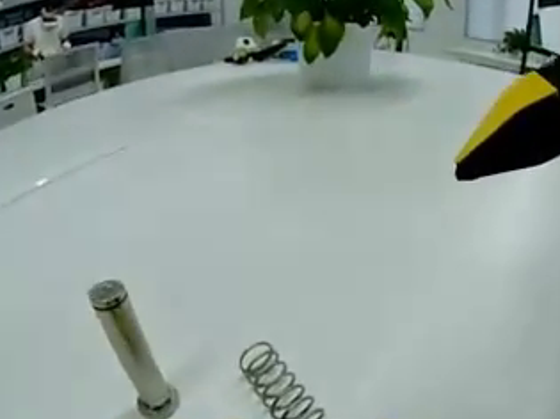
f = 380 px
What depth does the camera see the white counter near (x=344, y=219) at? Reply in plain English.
Close to 24.6 centimeters.
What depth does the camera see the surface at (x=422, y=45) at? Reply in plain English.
Looks like 482.9 centimeters.
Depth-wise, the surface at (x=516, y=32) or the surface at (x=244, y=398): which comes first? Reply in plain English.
The surface at (x=244, y=398).
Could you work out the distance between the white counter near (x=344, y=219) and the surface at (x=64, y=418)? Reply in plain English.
Approximately 19.9 centimeters.
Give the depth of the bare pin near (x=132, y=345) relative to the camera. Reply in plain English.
Looks like 10.6 centimeters.
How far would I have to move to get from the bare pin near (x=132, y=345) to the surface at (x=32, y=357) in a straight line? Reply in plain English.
Straight line: 9.1 centimeters.
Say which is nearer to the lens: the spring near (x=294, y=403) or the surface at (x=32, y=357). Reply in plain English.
The spring near (x=294, y=403) is closer to the camera.
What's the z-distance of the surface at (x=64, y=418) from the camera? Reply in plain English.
Looks like 11.8 centimeters.
